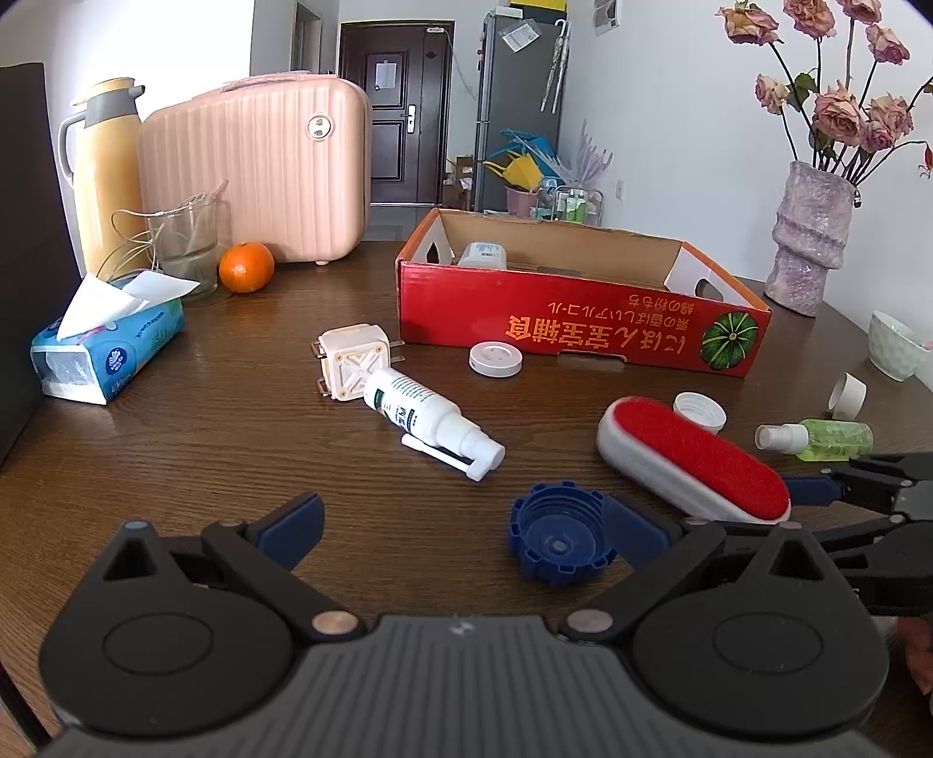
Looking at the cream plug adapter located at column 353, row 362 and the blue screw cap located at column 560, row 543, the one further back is the cream plug adapter.
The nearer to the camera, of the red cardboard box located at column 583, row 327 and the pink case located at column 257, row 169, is the red cardboard box.
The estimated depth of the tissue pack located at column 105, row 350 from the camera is 25.0 centimeters.
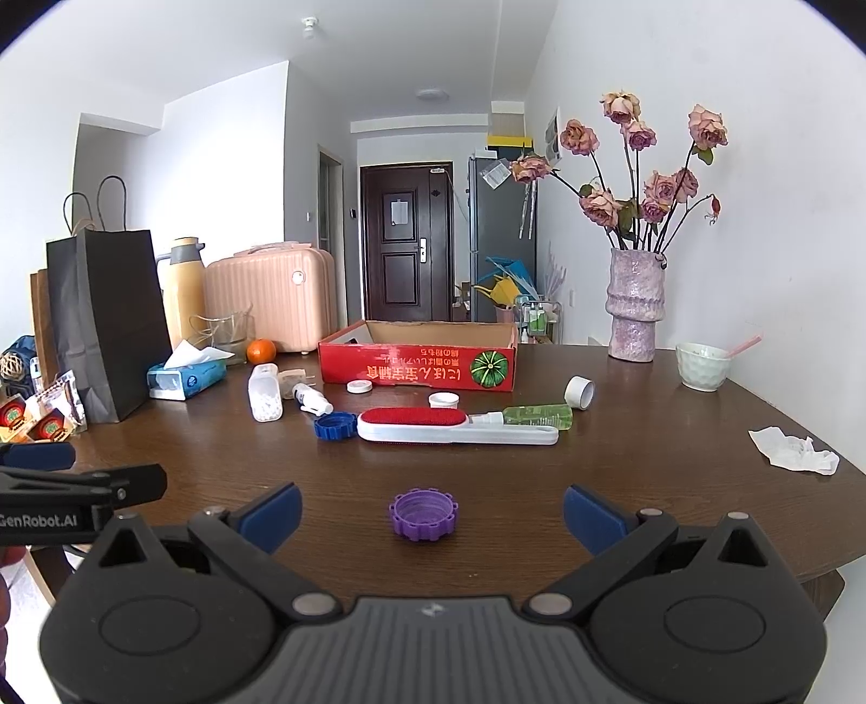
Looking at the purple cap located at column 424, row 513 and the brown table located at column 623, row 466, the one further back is the brown table.
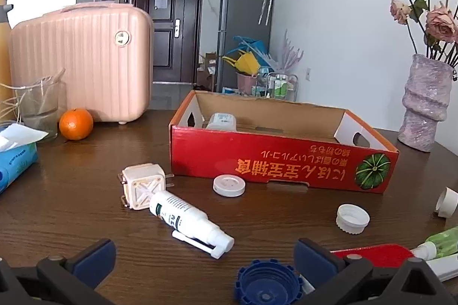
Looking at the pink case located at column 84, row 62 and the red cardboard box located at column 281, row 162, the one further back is the pink case.
